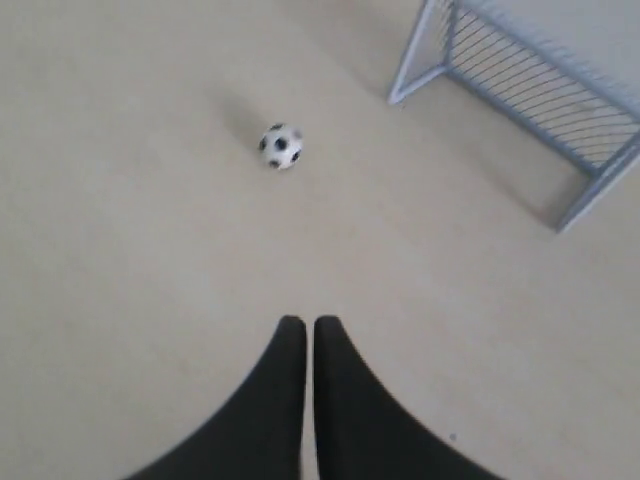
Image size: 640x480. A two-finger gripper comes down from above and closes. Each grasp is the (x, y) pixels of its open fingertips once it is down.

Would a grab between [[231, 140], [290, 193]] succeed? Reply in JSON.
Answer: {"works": false, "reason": "misses"}

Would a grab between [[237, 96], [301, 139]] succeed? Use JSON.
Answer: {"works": false, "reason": "slips"}

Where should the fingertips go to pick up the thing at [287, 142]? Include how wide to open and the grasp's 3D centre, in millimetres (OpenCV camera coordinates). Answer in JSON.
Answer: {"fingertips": [[247, 148], [312, 155]], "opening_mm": 58, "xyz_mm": [-34, -61, 439]}

